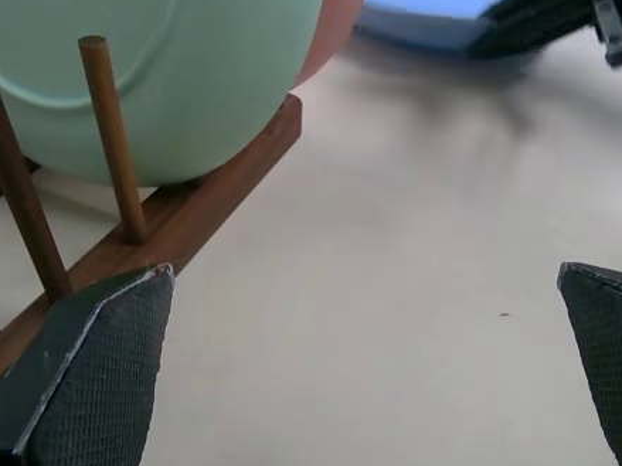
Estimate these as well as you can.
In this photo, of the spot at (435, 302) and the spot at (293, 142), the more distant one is the spot at (293, 142).
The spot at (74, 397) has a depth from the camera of 6.4 cm.
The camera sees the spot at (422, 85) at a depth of 35.1 cm.
